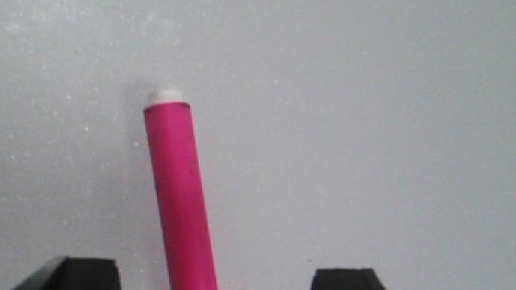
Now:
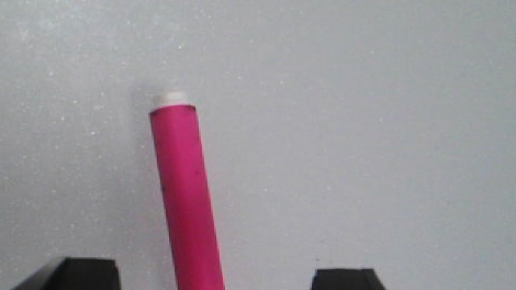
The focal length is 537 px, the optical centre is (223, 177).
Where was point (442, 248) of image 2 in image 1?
[435, 250]
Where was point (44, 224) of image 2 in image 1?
[36, 221]
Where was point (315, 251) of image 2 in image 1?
[307, 251]
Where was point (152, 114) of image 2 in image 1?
[146, 111]
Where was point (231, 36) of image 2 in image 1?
[227, 34]
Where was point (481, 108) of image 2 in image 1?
[475, 110]
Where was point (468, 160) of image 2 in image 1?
[462, 162]
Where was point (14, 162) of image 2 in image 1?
[6, 157]
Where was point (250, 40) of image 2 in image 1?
[247, 37]
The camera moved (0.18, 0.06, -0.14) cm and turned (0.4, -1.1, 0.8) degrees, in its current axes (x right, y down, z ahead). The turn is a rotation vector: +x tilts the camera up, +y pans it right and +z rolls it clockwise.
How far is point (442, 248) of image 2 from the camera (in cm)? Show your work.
Match in image 1: (435, 250)
Lens distortion: small
With the camera's turn undone = (435, 250) rotated by (-0.4, 1.1, -0.8) degrees = (448, 251)
Parallax in x = 448 - 442 = 6 px, too small to triangulate
Depth by eye ≈ 19.9 cm
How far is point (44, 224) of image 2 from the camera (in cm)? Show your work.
Match in image 1: (36, 221)
Lens distortion: small
With the camera's turn undone = (36, 221) rotated by (-0.4, 1.1, -0.8) degrees = (48, 227)
Parallax in x = 48 - 44 = 4 px, too small to triangulate
Depth by eye ≈ 17.9 cm
